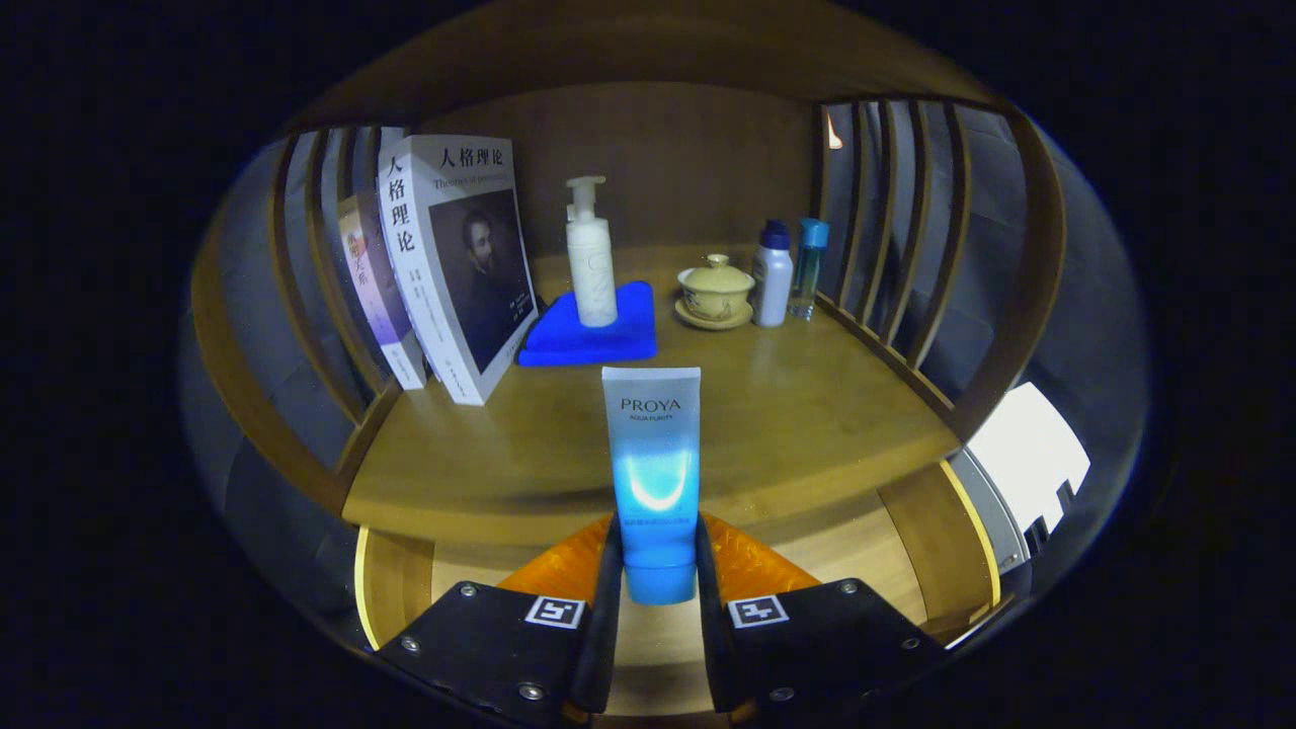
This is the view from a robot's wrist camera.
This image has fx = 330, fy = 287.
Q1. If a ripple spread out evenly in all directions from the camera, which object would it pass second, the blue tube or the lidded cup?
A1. The lidded cup

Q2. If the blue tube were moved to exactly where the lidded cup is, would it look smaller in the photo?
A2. Yes

